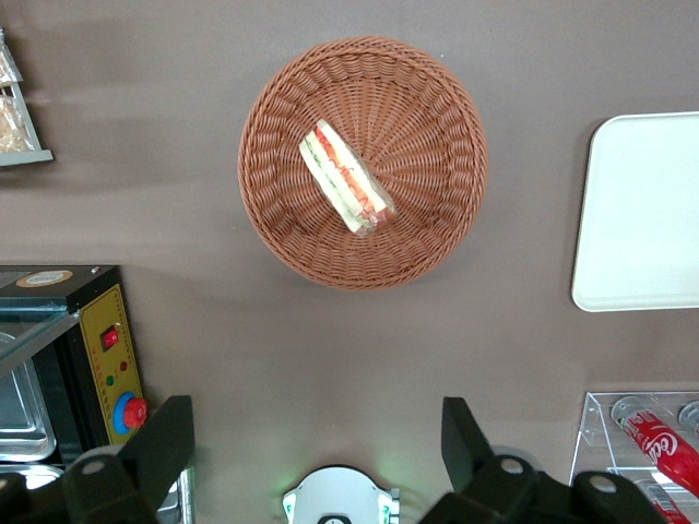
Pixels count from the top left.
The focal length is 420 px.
**Question:** From this vantage point, how far off is the round reddish-brown wicker basket at (x=436, y=229)? Don't guess: give "null" if it isn't shown.
**Answer:** 54.3 centimeters.

